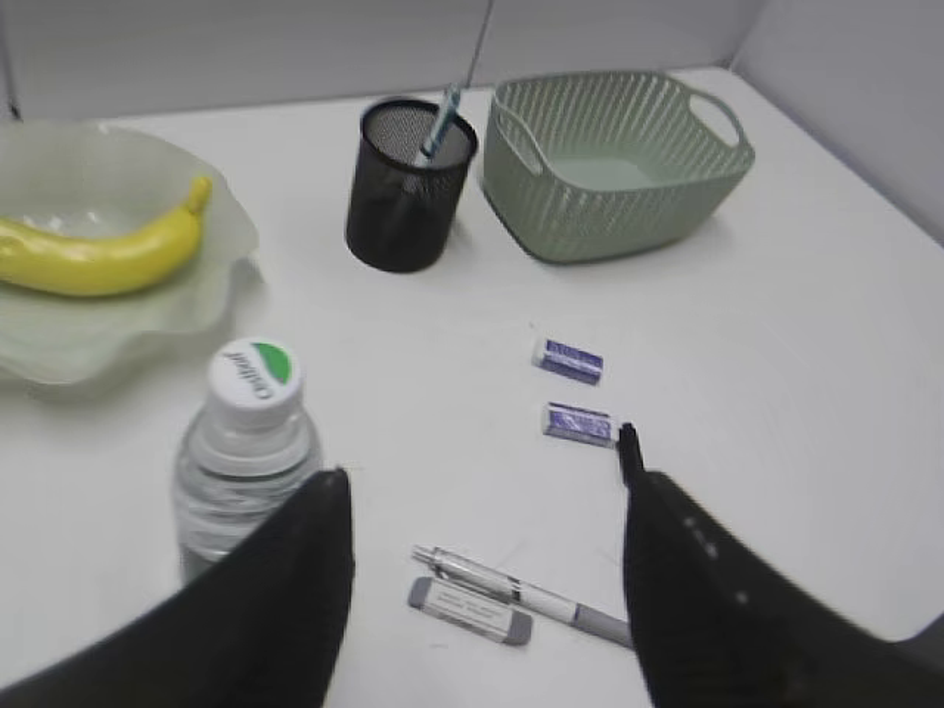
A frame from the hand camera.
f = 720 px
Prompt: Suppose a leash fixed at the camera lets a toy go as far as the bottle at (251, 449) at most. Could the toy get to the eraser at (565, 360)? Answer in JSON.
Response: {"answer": "no"}

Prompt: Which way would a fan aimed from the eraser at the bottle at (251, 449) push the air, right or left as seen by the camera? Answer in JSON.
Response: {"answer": "left"}

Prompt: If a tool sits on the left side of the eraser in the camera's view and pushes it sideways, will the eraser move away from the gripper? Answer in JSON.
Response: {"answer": "yes"}

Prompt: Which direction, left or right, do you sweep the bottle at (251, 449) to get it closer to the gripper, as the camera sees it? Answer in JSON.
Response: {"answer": "right"}

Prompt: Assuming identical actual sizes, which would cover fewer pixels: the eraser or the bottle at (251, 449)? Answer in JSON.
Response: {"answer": "the eraser"}

